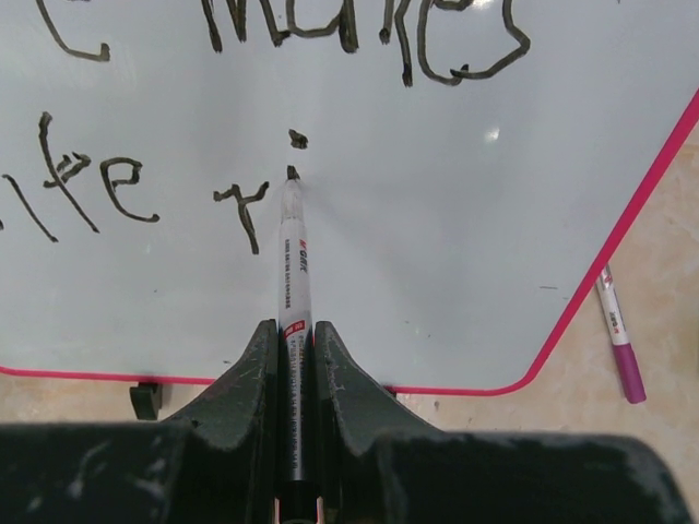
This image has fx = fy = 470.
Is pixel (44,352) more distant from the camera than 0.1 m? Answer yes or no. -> yes
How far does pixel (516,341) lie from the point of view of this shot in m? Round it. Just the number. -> 0.27
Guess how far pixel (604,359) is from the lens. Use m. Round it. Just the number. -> 0.34
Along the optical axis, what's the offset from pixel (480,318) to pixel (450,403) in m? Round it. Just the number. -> 0.08
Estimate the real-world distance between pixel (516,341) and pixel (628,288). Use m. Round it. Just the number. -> 0.14
